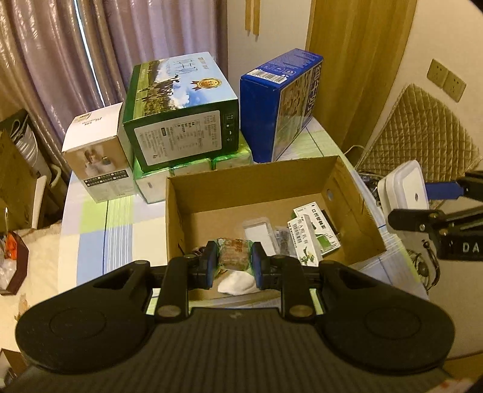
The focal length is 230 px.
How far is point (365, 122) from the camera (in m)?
0.880
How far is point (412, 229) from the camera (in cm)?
13.9
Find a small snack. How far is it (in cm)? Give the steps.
Location: (235, 251)
Endpoints: (233, 270), (235, 239)
Apparent size = √((235 − 233)² + (270 − 239)²) = 31 px
Physical size ≈ 2.2 cm
Distance = focal length × physical size ÷ apparent size = 230 × 2.2 ÷ 31 = 16.3 cm
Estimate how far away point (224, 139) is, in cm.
41.9
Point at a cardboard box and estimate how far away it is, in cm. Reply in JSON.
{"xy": [96, 149], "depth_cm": 36.7}
